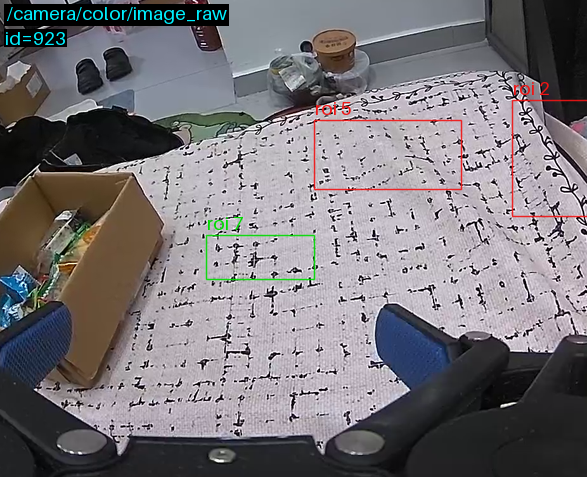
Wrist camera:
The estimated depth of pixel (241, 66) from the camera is 153.5cm.
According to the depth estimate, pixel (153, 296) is 46.7cm from the camera.
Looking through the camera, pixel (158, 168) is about 59.8cm away.
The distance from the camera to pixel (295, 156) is 54.6cm.
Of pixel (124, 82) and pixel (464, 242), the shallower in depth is pixel (464, 242).
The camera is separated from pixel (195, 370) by 39.4cm.
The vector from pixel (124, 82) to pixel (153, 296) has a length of 164.3cm.
